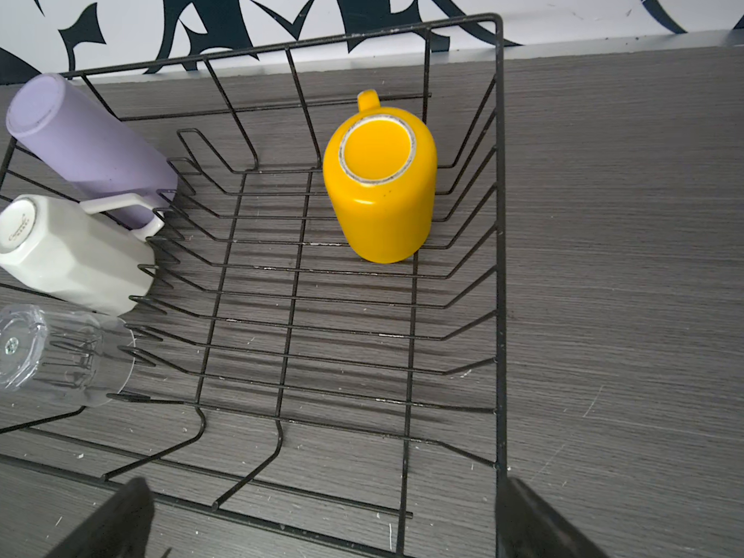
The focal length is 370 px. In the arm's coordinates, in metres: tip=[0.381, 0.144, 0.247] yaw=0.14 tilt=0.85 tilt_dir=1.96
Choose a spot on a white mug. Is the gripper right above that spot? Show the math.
White mug: at (63, 248)
Going straight down, the gripper lands at: (406, 451)
Error right in the image ≈ -0.246 m
Error up in the image ≈ 0.139 m
Image right, in the arm's axes = (cos(yaw), sin(yaw)) = (cos(0.14), sin(0.14)) = (0.990, 0.140)
Image up, in the arm's axes = (-sin(yaw), cos(yaw)) = (-0.140, 0.990)
Move = error right × image right + error up × image up = -0.246 × (0.990, 0.140) + 0.139 × (-0.140, 0.990) = (-0.263, 0.103) m
New position = tip + move = (0.381, 0.144) + (-0.263, 0.103) = (0.118, 0.247) m
Length of the move = √((-0.263)² + 0.103²) = 0.282 m
Lined up (within 0.02 m)? 0.282 ≥ 0.02, so no
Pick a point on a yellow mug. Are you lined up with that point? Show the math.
Yellow mug: at (380, 155)
Going straight down, the gripper lands at: (406, 451)
Error right in the image ≈ 0.005 m (as if seen from straight overhead; perspective puts the point's pixel left of the landing spot)
Error up in the image ≈ 0.176 m
Image right, in the arm's axes = (cos(yaw), sin(yaw)) = (cos(0.14), sin(0.14)) = (0.990, 0.140)
Image up, in the arm's axes = (-sin(yaw), cos(yaw)) = (-0.140, 0.990)
Move = error right × image right + error up × image up = 0.005 × (0.990, 0.140) + 0.176 × (-0.140, 0.990) = (-0.020, 0.175) m
New position = tip + move = (0.381, 0.144) + (-0.020, 0.175) = (0.361, 0.319) m
Length of the move = √((-0.020)² + 0.175²) = 0.176 m
Lined up (within 0.02 m)? 0.176 ≥ 0.02, so no
